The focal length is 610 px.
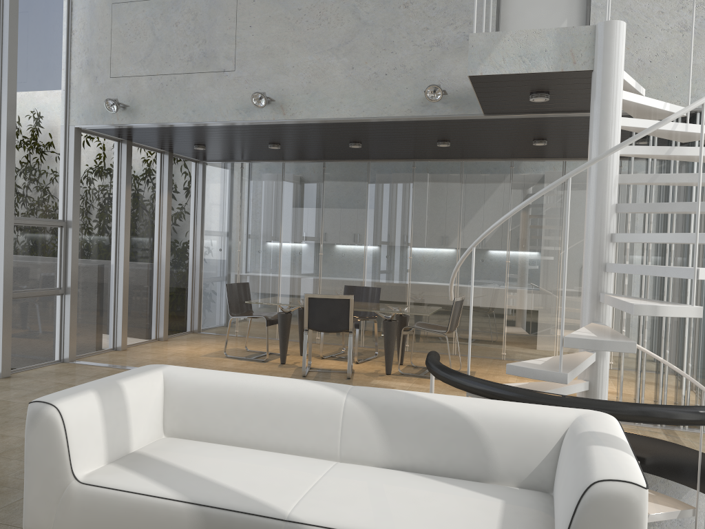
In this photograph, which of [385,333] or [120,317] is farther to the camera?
[120,317]

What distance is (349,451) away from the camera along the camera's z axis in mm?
3033

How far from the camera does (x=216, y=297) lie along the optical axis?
9.51m

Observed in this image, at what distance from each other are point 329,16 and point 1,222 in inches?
151

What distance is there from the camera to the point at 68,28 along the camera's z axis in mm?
6893

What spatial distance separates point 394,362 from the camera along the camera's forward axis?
7749mm

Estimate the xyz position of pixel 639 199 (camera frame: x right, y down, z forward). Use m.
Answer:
(2.57, -0.58, 5.46)

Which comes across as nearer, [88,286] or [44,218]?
[44,218]

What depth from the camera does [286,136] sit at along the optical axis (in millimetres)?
7087

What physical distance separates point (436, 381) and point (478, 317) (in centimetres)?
186

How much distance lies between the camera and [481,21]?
556 centimetres

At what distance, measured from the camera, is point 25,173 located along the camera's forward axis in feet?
21.1

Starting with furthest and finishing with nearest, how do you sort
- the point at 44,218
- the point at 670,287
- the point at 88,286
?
the point at 88,286 → the point at 44,218 → the point at 670,287

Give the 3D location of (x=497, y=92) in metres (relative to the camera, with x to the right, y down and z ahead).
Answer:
(1.14, -1.35, 4.79)

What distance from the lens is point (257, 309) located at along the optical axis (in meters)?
9.30

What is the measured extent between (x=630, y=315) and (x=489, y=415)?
3346 millimetres

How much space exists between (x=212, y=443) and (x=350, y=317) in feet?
11.6

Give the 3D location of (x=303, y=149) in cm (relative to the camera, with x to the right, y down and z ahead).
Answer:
(-64, -150, 801)

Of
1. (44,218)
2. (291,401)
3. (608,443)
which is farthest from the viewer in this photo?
(44,218)

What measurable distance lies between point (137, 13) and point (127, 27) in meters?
0.19

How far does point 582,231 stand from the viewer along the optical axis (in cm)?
793

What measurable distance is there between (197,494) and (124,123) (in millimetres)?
5186
